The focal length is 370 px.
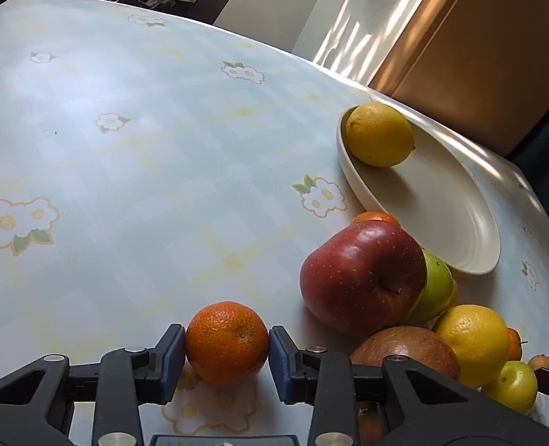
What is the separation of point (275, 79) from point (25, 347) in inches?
13.24

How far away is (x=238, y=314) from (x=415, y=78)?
50.8 centimetres

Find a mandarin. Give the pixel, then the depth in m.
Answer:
(226, 343), 0.137 m

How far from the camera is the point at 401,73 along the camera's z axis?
1.673 feet

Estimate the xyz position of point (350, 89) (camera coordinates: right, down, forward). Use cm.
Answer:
(9.9, -16.7, 43.9)

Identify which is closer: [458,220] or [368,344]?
[368,344]

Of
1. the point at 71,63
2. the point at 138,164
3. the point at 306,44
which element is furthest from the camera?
the point at 306,44

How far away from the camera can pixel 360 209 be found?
0.942 feet

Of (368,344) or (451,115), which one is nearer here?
(368,344)

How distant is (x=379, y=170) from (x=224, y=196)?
160 millimetres

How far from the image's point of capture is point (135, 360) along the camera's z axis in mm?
100

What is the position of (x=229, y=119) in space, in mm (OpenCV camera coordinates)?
(-35, -85, 290)

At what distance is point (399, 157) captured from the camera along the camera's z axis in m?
0.305

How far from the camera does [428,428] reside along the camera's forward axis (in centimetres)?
5.9

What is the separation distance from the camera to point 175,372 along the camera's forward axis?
116 mm

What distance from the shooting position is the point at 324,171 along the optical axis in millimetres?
298

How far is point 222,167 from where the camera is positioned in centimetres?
25.2

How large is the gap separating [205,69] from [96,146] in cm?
15.6
